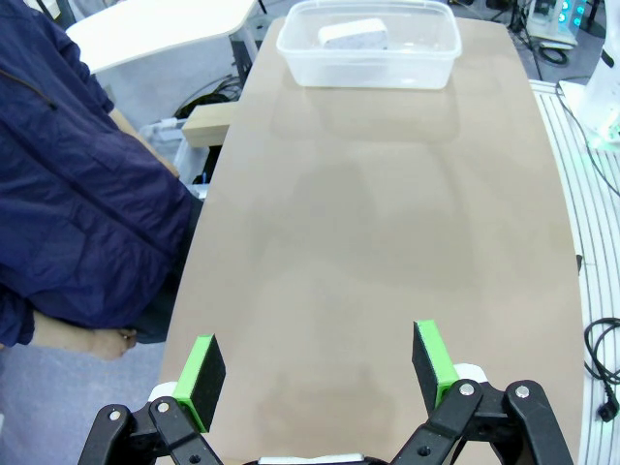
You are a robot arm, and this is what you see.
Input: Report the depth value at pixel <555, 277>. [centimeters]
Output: 42.2 centimeters or so.
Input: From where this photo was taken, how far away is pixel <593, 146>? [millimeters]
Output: Looks like 634 millimeters.
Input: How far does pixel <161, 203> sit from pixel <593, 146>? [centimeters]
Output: Looks like 95.9 centimeters.
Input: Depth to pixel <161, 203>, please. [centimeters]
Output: Around 58.5 centimeters.
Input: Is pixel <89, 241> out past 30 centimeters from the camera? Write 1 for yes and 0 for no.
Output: 1
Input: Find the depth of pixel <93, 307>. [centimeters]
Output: Roughly 48.4 centimeters from the viewpoint.
